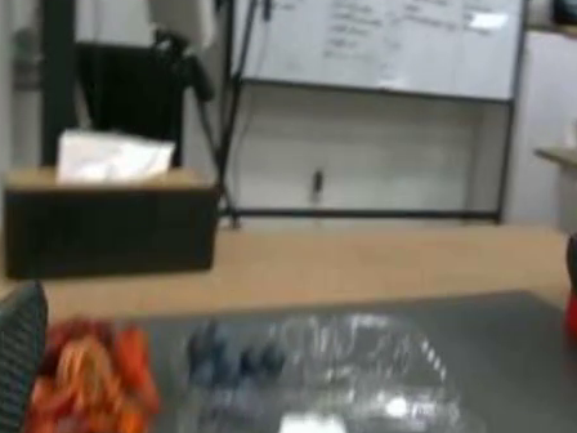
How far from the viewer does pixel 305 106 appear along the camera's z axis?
3.276 meters

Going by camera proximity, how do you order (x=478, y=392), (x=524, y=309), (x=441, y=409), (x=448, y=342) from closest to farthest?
(x=441, y=409)
(x=478, y=392)
(x=448, y=342)
(x=524, y=309)

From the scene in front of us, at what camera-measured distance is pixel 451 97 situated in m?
3.305

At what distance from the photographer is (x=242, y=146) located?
3.147 m

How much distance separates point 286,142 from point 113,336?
283.8cm

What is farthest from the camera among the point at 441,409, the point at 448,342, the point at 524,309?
the point at 524,309

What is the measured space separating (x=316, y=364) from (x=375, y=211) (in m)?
3.123

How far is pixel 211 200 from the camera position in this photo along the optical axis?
69.9 cm

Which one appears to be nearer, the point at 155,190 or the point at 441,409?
the point at 441,409

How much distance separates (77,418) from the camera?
0.395 m

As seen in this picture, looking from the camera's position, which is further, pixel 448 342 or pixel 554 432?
pixel 448 342

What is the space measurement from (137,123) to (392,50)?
125.7 cm

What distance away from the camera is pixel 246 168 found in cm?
321.9

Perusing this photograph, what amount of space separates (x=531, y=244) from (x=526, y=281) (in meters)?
0.174

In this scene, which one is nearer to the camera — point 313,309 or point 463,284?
point 313,309

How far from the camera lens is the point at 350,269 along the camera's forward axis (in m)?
0.800

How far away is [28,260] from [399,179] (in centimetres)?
314.1

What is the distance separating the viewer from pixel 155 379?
0.489 metres

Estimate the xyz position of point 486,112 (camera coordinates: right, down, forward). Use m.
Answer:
(1.147, -0.451, 3.739)

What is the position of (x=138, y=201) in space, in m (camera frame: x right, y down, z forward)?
(-0.160, -0.011, 0.659)

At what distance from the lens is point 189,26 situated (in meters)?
1.378

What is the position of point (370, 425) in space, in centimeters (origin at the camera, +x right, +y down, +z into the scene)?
(5.3, 10.3, 41.2)

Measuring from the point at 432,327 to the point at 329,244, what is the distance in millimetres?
249
